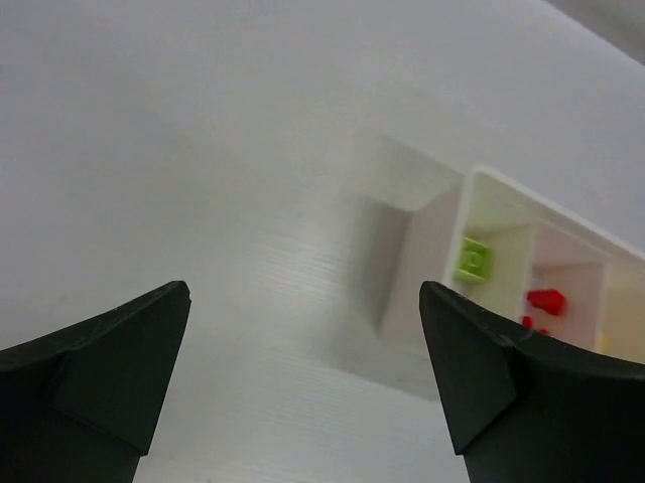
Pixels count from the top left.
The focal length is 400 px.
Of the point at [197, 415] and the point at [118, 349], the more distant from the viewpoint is the point at [197, 415].
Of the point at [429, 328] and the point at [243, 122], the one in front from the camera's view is the point at [429, 328].
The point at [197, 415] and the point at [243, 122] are 23 cm apart.
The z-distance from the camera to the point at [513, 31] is 45 cm.
